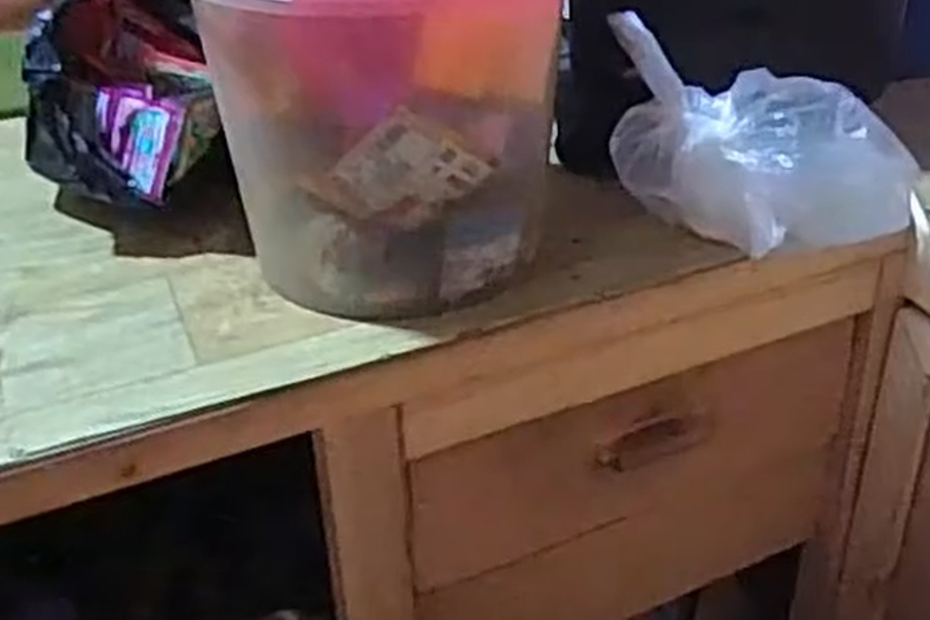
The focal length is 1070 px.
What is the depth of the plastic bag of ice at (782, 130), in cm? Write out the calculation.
Edges: (618, 121), (910, 224)
Real size ≈ 22.4 cm
Apparent size = sqrt((910 - 618)^2 + (224 - 121)^2) = 310 px
Distance = focal length * real size / apparent size = 1070 * 22.4 / 310 = 77.3 cm
